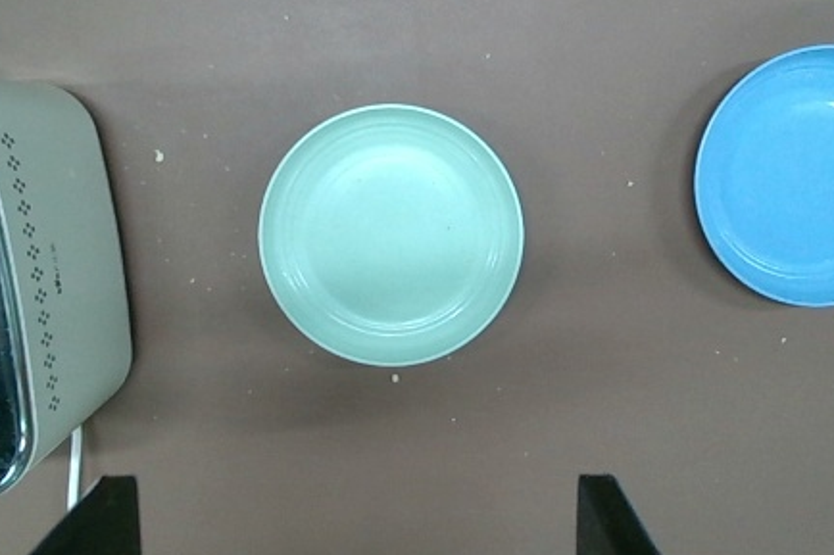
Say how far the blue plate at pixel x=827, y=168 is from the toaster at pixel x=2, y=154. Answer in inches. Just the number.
22.7
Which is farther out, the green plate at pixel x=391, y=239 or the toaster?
green plate
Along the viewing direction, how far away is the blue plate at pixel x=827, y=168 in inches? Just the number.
22.5
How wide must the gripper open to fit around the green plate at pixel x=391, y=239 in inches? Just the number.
7.8
